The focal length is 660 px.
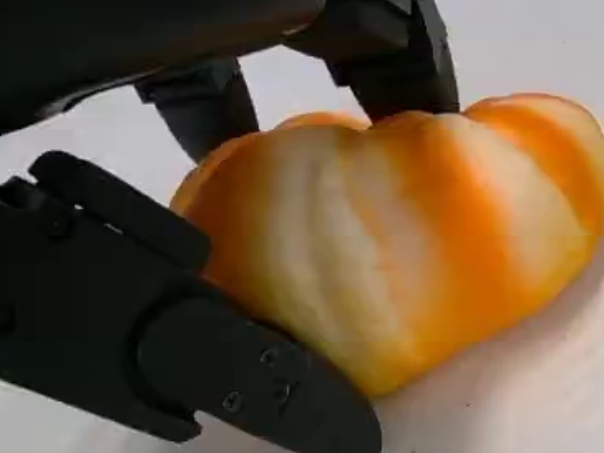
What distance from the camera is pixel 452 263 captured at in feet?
0.42

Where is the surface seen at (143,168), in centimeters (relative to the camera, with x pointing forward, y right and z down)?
(31.6, -7.6, -2.8)

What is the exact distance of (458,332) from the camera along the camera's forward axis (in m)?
0.13

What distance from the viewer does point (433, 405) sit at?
0.14m

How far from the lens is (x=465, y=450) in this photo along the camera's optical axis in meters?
0.13

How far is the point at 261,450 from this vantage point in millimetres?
154

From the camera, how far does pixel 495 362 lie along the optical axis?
14.3cm

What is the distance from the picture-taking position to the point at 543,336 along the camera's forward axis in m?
0.14

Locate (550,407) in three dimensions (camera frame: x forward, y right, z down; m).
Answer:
(0.129, 0.049, 0.036)

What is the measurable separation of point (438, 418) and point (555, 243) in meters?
0.04

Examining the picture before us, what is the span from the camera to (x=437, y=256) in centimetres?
12.7
